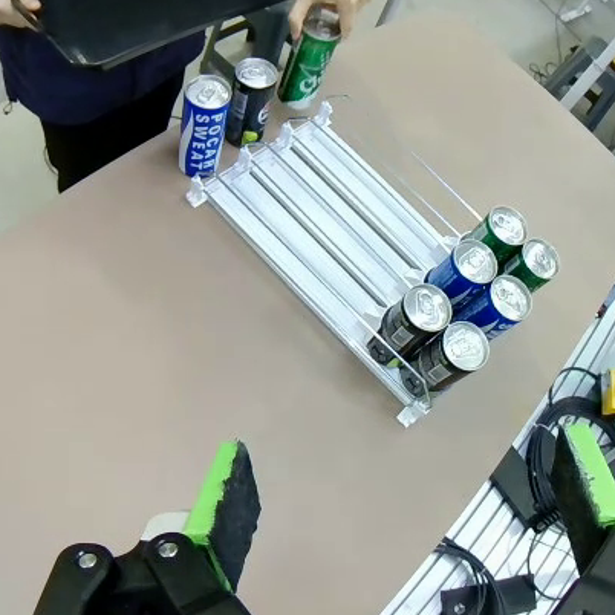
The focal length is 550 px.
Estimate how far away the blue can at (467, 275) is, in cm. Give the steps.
Real size: about 4.7 cm
Edge pixels: (449, 257), (481, 289)
Size in the image = sqrt((481 - 449)^2 + (289 - 257)^2) = 45 px
Distance from the camera = focal length * real size / size in the image = 550 * 4.7 / 45 = 57.4 cm
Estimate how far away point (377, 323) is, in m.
0.655
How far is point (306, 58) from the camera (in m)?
0.644
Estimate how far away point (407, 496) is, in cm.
58.6
